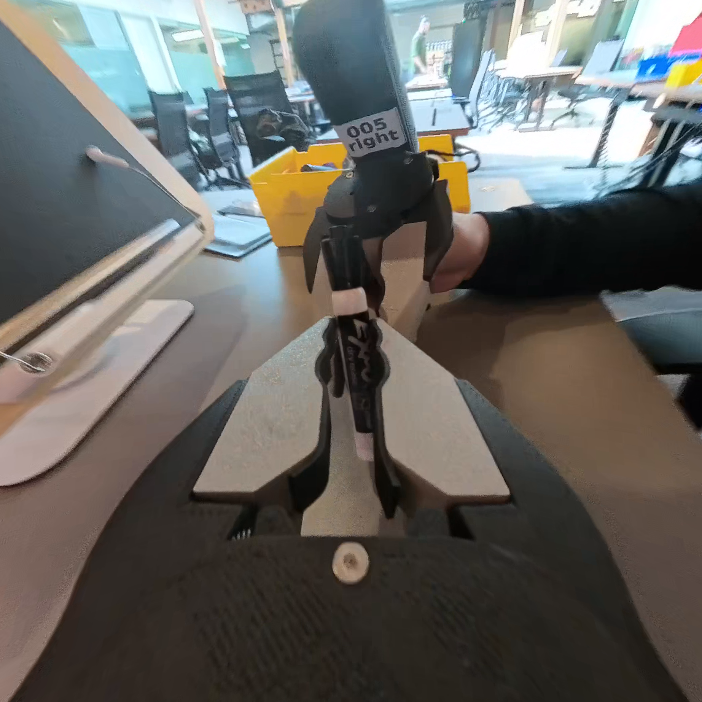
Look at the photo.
1. Measure pixel (x=223, y=358) to pixel (x=460, y=294), straight line. Measure in m.
0.25 m.
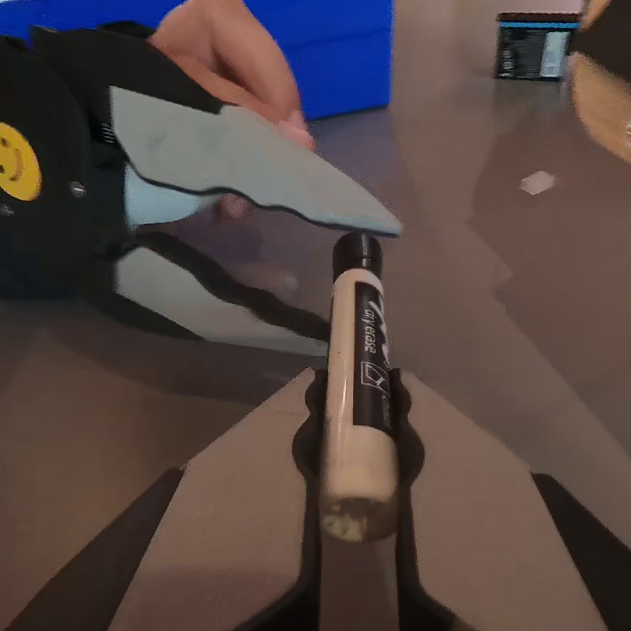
2. Measure pixel (x=291, y=152) to pixel (x=584, y=427), straight line. Measure in m.
0.16 m.
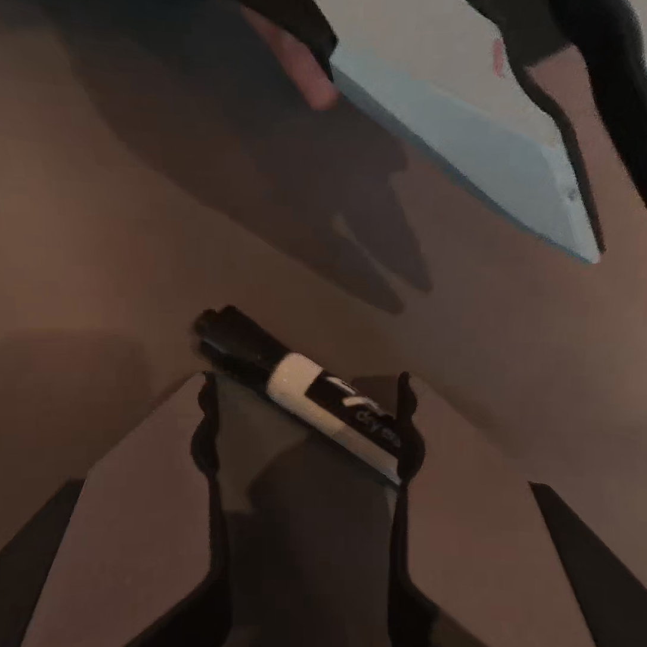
3. Measure pixel (x=377, y=281) to pixel (x=228, y=168), straight line. Measure in m.
0.07 m.
